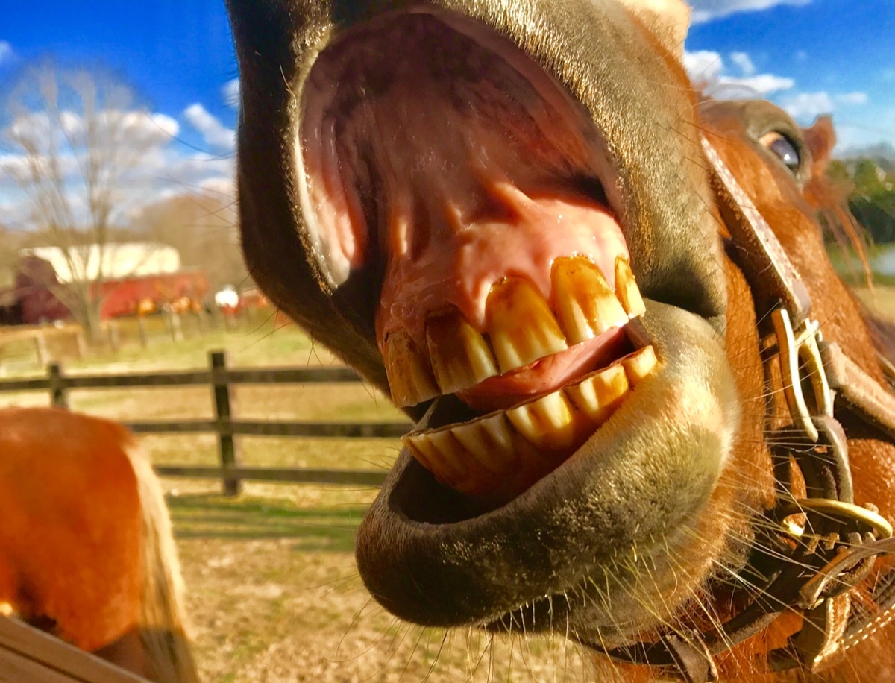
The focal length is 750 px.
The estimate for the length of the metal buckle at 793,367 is 0.060 m.
